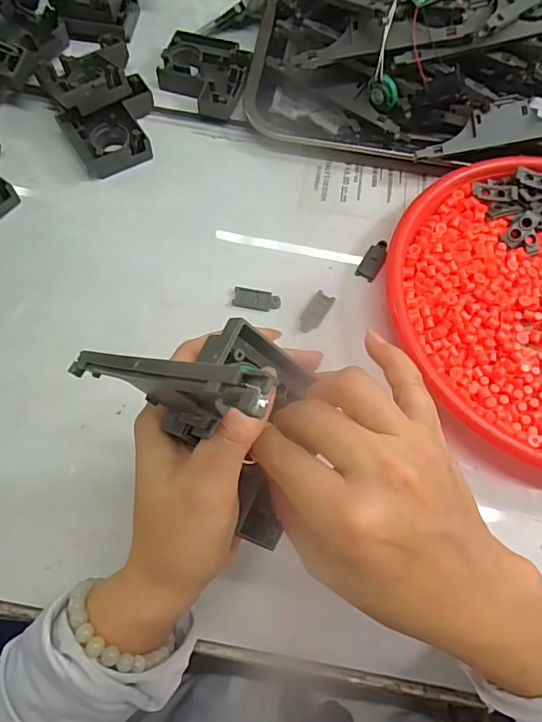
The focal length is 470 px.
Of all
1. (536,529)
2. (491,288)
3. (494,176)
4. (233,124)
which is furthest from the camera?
(233,124)

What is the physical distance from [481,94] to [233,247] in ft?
0.75

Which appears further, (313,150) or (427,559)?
(313,150)

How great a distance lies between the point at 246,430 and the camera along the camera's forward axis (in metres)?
0.18

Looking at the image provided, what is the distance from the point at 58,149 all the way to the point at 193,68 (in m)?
0.14

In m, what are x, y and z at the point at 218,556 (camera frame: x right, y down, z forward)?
(-0.022, 0.082, 0.198)

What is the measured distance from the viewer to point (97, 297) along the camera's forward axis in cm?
35.5

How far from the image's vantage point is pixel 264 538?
0.22m

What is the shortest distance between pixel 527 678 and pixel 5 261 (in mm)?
404

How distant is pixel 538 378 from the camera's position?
33.5 cm

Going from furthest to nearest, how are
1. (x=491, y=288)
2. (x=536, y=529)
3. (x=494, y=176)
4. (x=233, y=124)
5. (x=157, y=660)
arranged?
(x=233, y=124) → (x=494, y=176) → (x=491, y=288) → (x=536, y=529) → (x=157, y=660)

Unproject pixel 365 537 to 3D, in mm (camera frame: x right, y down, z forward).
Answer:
(33, 61, 164)

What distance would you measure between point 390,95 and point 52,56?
30.1 centimetres

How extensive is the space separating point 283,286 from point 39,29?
34.3 centimetres

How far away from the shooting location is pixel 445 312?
34.1cm

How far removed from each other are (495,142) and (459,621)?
1.195 feet

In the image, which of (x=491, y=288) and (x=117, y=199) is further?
(x=117, y=199)

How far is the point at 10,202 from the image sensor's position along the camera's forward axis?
0.38m

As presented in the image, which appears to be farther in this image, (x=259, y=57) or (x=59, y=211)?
(x=259, y=57)

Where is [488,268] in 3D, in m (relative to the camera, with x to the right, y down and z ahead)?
(0.162, -0.069, 0.354)

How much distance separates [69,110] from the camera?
0.40 meters

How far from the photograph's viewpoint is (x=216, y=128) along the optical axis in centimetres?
42.5

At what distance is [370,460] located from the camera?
0.18 metres
